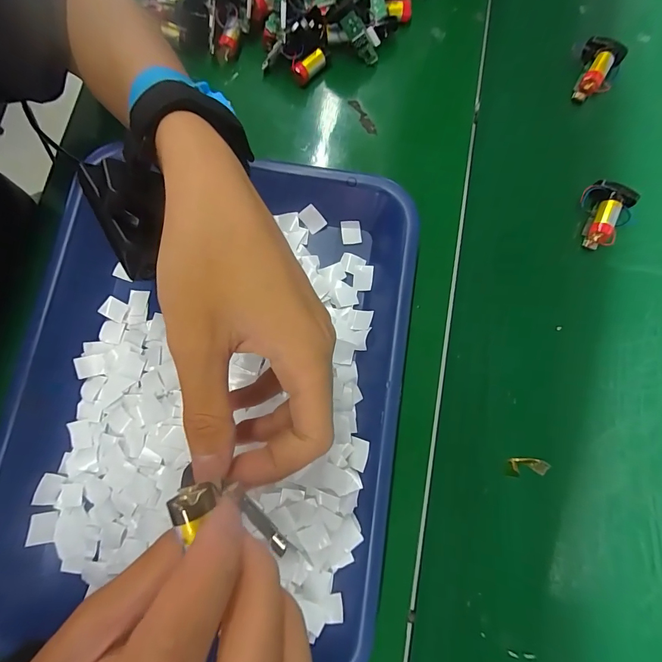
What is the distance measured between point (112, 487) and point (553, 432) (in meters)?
0.316

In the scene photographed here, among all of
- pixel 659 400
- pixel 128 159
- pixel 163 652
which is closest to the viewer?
pixel 163 652

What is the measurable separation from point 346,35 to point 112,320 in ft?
0.997

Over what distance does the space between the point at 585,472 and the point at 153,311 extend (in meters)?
0.340

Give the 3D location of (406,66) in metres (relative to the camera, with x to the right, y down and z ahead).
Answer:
(0.072, -0.252, 0.352)

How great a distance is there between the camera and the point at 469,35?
13.19 inches

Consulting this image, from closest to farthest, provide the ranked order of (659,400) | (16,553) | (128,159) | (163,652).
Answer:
1. (163,652)
2. (128,159)
3. (16,553)
4. (659,400)

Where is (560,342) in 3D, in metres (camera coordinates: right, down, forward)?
(0.178, 0.009, 0.287)

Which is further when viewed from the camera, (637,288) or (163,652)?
(637,288)

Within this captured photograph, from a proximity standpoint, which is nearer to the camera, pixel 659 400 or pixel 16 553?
pixel 16 553

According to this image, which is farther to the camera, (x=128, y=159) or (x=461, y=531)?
(x=461, y=531)

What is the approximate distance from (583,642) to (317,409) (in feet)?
0.868

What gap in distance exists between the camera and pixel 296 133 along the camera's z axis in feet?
1.040

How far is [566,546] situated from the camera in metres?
0.260

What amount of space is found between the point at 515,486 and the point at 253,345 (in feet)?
0.748

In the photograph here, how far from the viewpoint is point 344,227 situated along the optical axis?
0.976 feet

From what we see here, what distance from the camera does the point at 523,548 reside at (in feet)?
0.852

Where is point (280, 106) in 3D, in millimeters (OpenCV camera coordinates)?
(-45, -199, 328)

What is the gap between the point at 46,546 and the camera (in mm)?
251

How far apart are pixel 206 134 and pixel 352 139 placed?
7.24 inches

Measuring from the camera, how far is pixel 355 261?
29.0cm

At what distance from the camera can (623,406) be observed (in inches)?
10.84

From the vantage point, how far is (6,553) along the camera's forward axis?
9.25 inches
